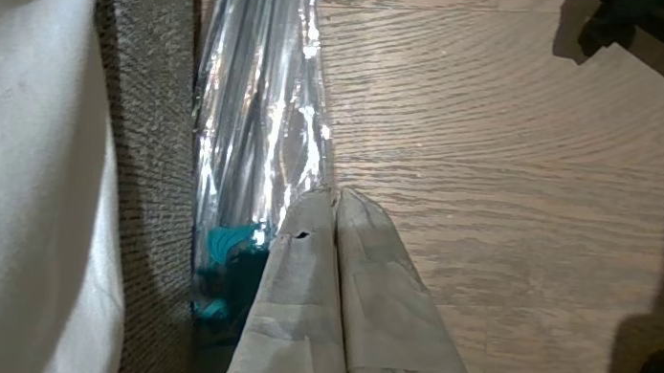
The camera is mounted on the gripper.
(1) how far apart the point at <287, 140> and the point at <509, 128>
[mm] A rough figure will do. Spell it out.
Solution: Two hundred six millimetres.
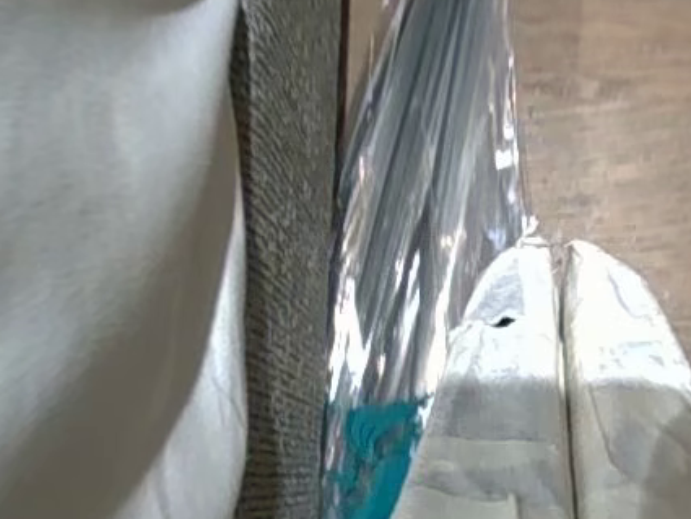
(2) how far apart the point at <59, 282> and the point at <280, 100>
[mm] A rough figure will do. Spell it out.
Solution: Two hundred seven millimetres.
